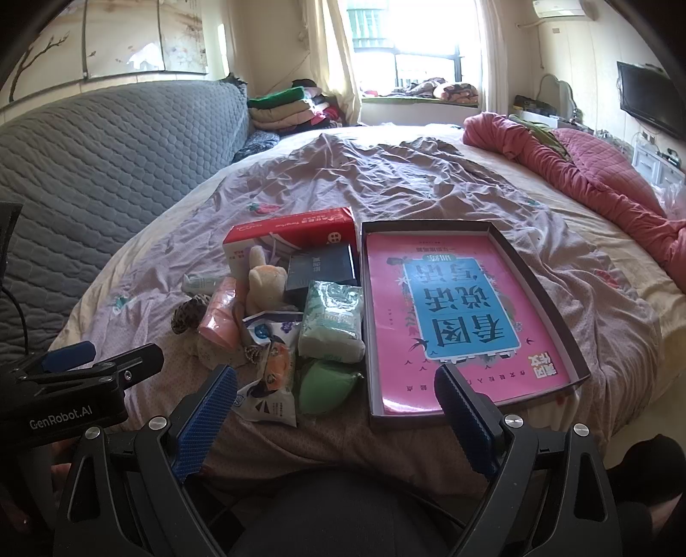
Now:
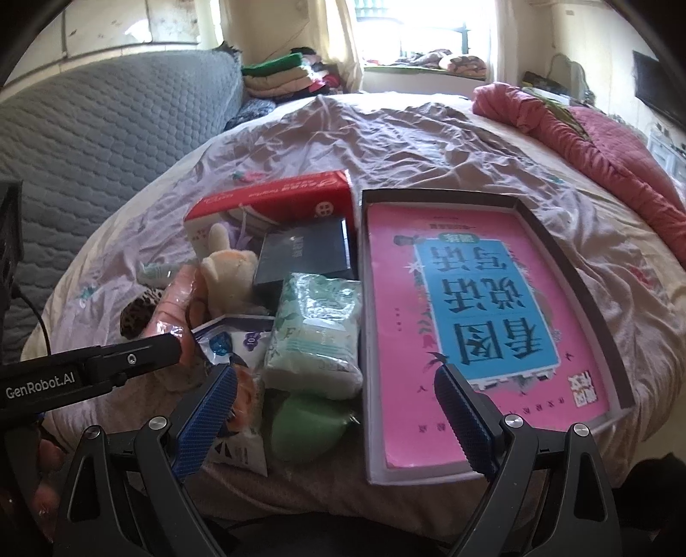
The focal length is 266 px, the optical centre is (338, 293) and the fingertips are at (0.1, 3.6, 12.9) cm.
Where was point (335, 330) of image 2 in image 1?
[346, 315]
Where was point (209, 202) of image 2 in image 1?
[241, 229]
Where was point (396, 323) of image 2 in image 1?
[389, 319]
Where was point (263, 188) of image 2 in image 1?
[286, 220]
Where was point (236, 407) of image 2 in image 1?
[276, 372]
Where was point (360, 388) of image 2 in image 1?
[364, 354]
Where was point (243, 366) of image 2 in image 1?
[281, 343]
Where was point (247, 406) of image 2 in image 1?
[284, 371]
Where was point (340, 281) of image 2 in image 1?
[348, 287]
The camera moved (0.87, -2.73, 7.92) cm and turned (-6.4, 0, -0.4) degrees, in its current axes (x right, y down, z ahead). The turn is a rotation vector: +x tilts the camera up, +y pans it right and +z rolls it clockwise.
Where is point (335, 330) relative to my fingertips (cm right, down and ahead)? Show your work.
Match in image 1: (346, 315)
Lens distortion: small
With the camera's turn undone = (346, 315) rotated by (6.4, 0, 0.4) degrees = (346, 285)
Disparity in y = 285 - 330 = -45 px
Pixels from centre = 285 - 293 = -8 px
Depth = (focal length * move down - pixels from centre * move ahead) / disparity = (266 * (-2.73) - (-8) * 7.92) / (-45) = (-726.18 - (-63.36)) / (-45) = -662.82 / (-45) = 14.7 cm
Right of the camera = (x - centre x) * depth / focal length = (335 - 338) * 14.7 / 266 = -0.2 cm
Down from the camera = (y - centre y) * depth / focal length = (330 - 293) * 14.7 / 266 = 2.0 cm
Offset = (right, down, depth) - fingertips = (-0.2, 2.0, 14.7) - (0.1, 3.6, 12.9) = (-0.3, -1.6, 1.8) cm
Would the fingertips close on that exact spot? no
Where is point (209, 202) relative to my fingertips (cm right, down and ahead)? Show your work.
Match in image 1: (241, 229)
Lens distortion: too large to triangulate
Estimated depth ~ 25.6 cm
Right of the camera ~ -14.3 cm
Down from the camera ~ -10.1 cm
Offset = (right, down, depth) - fingertips = (-14.3, -10.1, 25.6) - (0.1, 3.6, 12.9) = (-14.4, -13.7, 12.7) cm
Would the fingertips close on that exact spot? no
